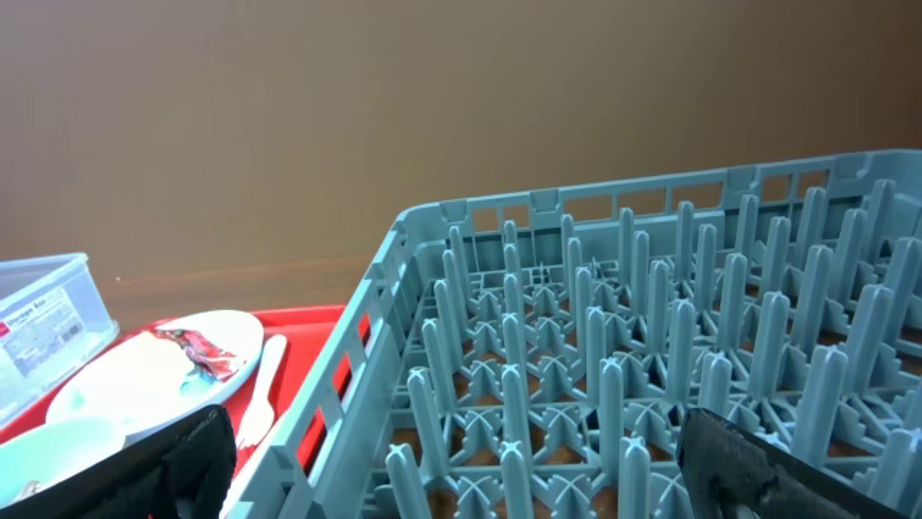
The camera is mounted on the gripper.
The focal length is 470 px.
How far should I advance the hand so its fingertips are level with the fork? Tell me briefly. Roughly 21.4 cm.
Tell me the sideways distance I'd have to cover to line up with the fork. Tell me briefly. Probably 16.1 cm to the left.
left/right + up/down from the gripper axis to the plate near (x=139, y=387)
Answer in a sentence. It's 28.7 cm to the left and 20.7 cm down in the gripper's frame.
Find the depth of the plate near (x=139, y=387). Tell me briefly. Estimated at 41.6 cm.
